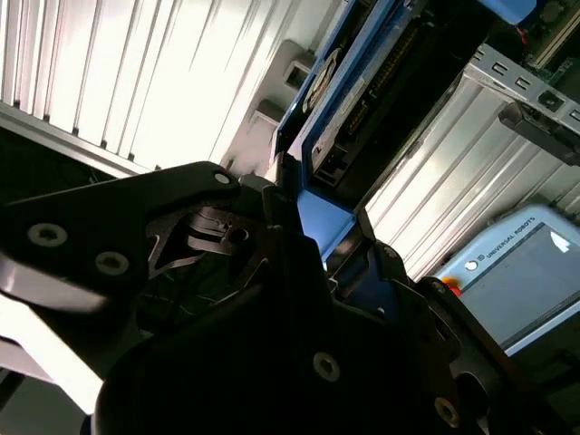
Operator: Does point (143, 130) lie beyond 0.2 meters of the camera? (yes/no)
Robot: Yes.
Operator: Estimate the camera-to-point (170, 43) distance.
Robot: 0.423 meters.
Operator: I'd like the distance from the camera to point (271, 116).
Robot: 0.422 meters.
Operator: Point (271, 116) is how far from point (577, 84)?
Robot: 0.331 meters.
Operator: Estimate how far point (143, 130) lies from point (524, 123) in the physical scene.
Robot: 0.436 meters.
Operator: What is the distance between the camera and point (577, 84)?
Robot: 0.377 meters.
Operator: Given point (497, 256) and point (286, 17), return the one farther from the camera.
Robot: Point (497, 256).
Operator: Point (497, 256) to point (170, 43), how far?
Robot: 0.519 meters.
